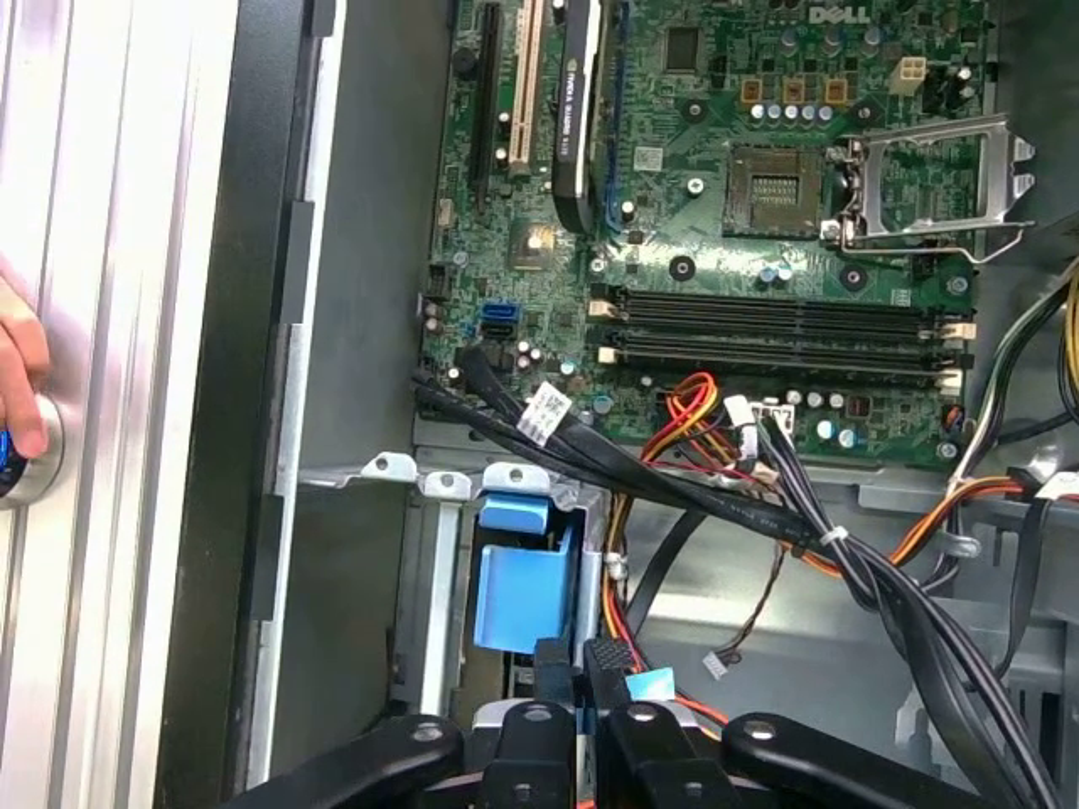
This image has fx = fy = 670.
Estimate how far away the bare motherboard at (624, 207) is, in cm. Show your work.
Actual size ≈ 23.9 cm
Edges: (436, 192), (974, 236)
Size in the image = √((974 - 436)² + (236 - 192)²) = 540 px
Depth = focal length × actual size / size in the image = 670 × 23.9 / 540 = 29.7 cm
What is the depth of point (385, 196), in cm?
25.6
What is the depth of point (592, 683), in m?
0.14
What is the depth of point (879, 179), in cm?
29.1
